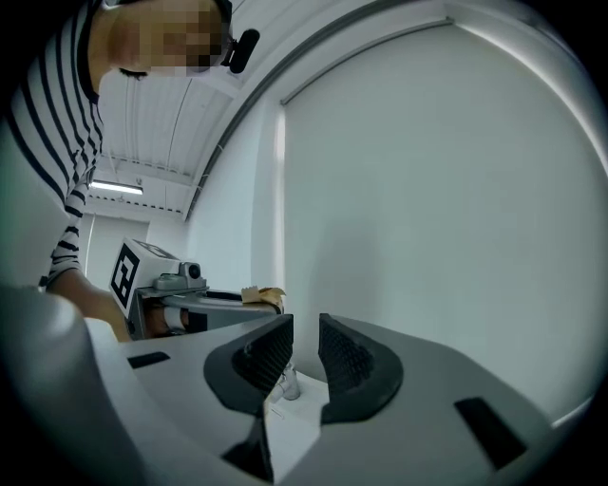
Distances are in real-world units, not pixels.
Checking: how far is the point at x=191, y=171 from the point at x=350, y=228?
2797mm.

Report the point-to-point distance between the point at x=190, y=196 and the point at x=178, y=187.
400mm.

From this vantage point, how far off is the point at x=350, y=228?
469mm.

